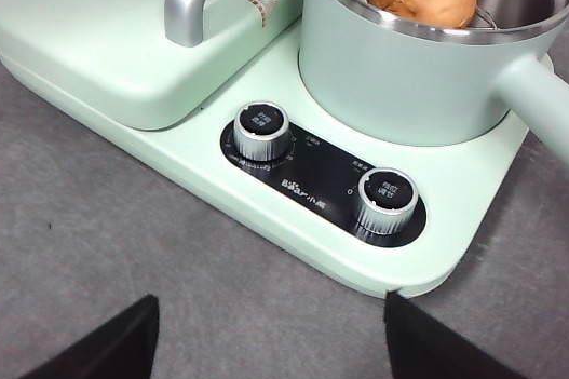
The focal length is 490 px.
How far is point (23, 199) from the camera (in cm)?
33.7
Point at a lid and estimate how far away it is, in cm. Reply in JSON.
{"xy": [76, 15], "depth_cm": 31.6}
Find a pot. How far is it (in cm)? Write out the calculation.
Pixel: (407, 81)
Opposite edges: (300, 66), (546, 66)
Apparent size = 546 - 300 = 246 px
Real size ≈ 14.6 cm
Depth = focal length · real size / apparent size = 490 · 14.6 / 246 = 29.1 cm
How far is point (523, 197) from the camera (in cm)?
35.9
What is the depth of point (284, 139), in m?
0.290
